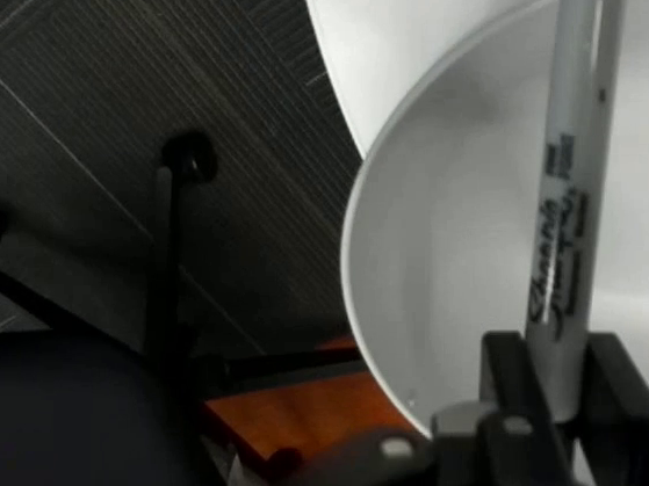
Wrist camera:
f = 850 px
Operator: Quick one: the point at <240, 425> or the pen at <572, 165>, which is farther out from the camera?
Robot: It's the point at <240, 425>.
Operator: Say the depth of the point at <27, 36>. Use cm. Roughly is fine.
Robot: I'd estimate 112 centimeters.
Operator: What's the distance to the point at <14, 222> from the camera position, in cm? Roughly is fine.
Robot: It's 130 centimeters away.
